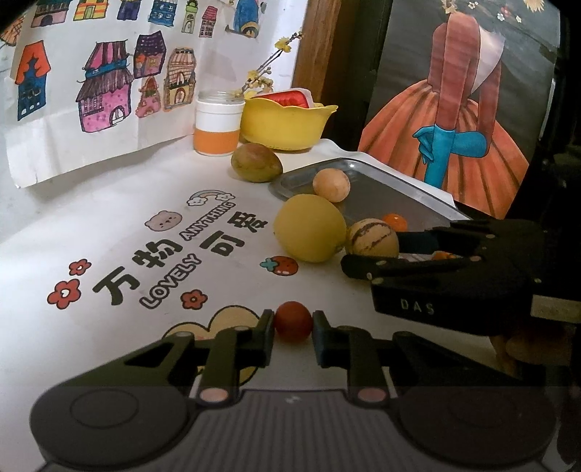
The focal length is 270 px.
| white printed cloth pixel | (120,225) |
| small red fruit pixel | (292,325) |
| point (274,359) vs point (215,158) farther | point (215,158) |
